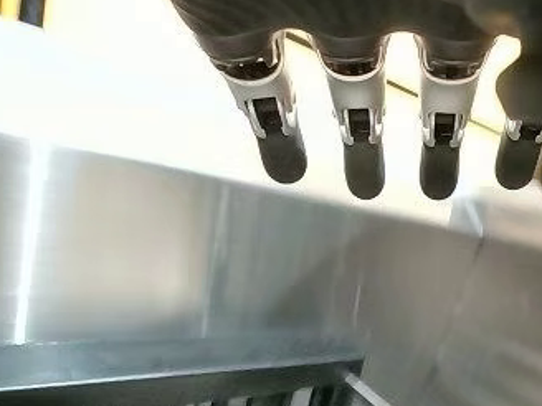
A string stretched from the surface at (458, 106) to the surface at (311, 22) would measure 0.078 m.
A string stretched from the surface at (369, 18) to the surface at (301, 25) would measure 0.012 m.
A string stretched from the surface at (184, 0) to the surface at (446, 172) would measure 0.120 m.
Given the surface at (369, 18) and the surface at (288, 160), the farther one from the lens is the surface at (288, 160).
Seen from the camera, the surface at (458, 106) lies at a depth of 0.149 m.
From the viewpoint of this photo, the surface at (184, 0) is 0.091 m away.
